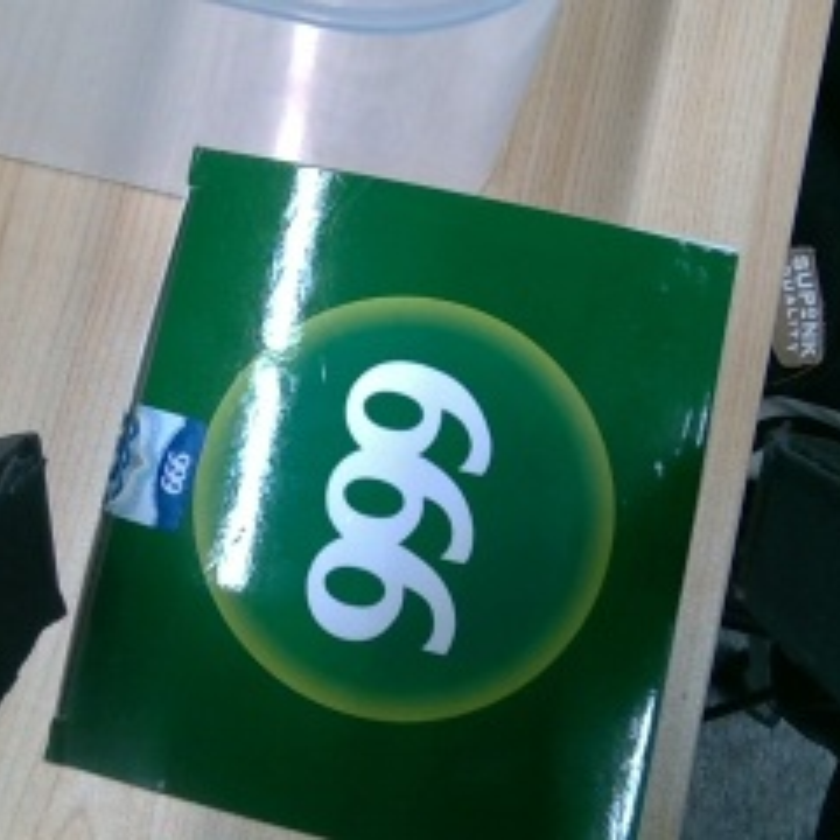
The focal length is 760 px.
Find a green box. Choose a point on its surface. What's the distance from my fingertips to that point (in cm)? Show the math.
Where the fingertips would meet: at (387, 463), depth ~ 11.2 cm
Green box: at (365, 663), depth ~ 9.5 cm
Forward = object depth - fingertip depth = 9.5 - 11.2 = -1.7 cm
Right of the fingertips ~ -0.4 cm
Down from the fingertips ~ 2.4 cm
Straight-line distance = sqrt(forward**2 + right**2 + down**2) = sqrt((-1.7)**2 + (-0.4)**2 + 2.4**2) = 3.0 cm
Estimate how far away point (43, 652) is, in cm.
17.2
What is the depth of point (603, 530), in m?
0.096
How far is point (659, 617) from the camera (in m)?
0.094
